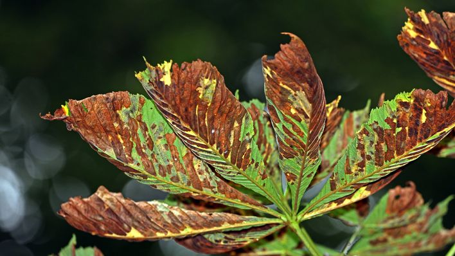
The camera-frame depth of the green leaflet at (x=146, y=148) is 43.1 cm.
